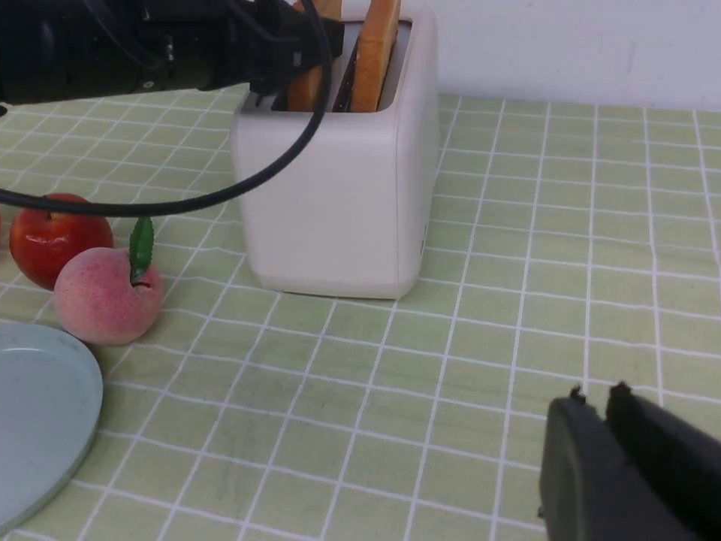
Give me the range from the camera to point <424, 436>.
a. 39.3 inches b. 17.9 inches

b. 17.9 inches

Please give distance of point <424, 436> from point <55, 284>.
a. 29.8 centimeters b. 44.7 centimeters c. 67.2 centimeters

a. 29.8 centimeters

